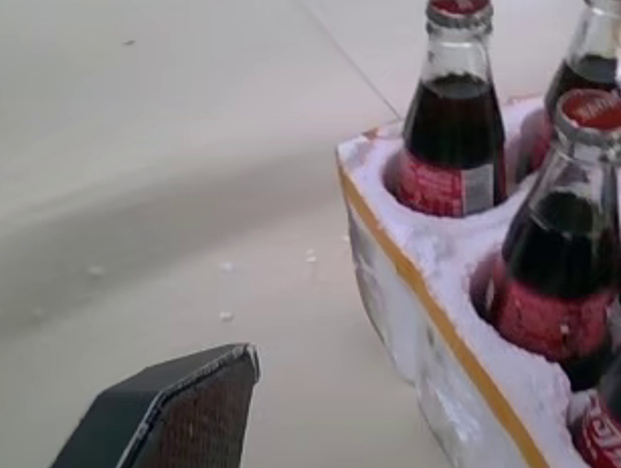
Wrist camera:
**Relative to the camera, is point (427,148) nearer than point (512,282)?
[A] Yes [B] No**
[B] No

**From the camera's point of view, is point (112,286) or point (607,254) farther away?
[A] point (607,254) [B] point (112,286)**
[B] point (112,286)

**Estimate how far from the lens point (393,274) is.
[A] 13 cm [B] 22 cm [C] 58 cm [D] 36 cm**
[D] 36 cm

